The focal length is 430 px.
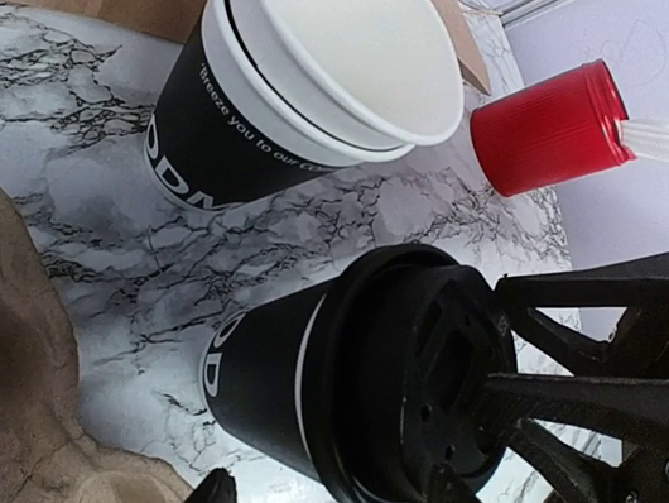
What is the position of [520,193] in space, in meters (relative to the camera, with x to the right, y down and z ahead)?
(0.204, -0.064, 0.436)

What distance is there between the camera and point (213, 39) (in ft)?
0.346

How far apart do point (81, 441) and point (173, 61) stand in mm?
192

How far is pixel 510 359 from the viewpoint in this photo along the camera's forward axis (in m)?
0.135

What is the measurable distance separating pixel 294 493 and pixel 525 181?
36.0cm

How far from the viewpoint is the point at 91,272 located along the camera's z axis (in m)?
0.162

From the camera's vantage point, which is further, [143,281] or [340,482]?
[143,281]

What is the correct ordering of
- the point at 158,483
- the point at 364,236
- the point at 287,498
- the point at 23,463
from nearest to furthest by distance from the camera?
the point at 23,463 < the point at 158,483 < the point at 287,498 < the point at 364,236

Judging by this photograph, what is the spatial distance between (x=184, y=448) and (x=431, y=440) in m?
0.124

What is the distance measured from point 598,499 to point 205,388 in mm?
160

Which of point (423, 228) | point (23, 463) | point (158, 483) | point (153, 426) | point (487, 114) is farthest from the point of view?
point (487, 114)

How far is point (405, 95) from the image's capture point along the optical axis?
11.6cm

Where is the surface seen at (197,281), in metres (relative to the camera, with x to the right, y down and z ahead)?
(-0.065, 0.014, 0.196)

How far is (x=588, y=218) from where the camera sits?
587mm

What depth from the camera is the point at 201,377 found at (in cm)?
18.6

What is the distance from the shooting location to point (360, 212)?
279 millimetres

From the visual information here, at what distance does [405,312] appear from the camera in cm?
10.4

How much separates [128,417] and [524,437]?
0.154 m

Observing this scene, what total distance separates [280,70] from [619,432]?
0.125 metres

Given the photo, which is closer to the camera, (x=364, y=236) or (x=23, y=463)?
(x=23, y=463)

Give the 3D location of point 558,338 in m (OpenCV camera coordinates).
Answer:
(0.086, 0.032, 0.145)

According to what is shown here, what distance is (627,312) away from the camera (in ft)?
0.451

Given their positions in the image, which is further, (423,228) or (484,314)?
(423,228)
